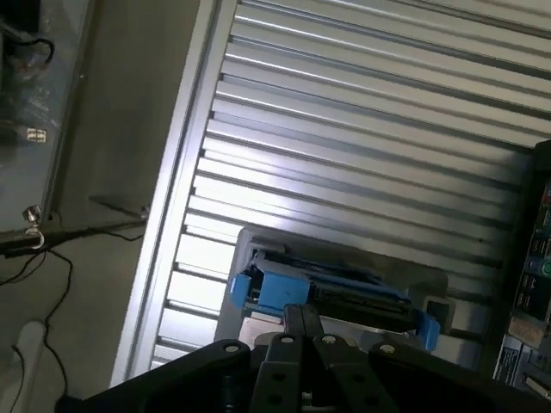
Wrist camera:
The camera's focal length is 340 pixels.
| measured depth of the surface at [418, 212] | 13 in |
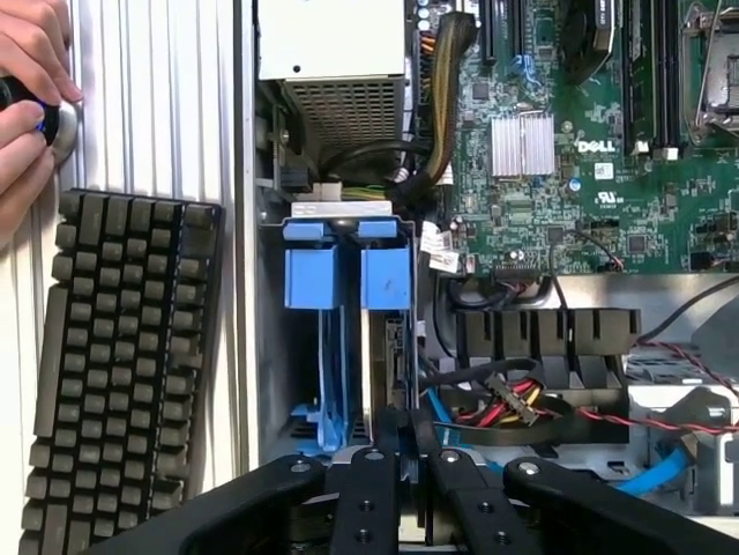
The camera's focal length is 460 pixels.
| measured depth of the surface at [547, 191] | 13 in |
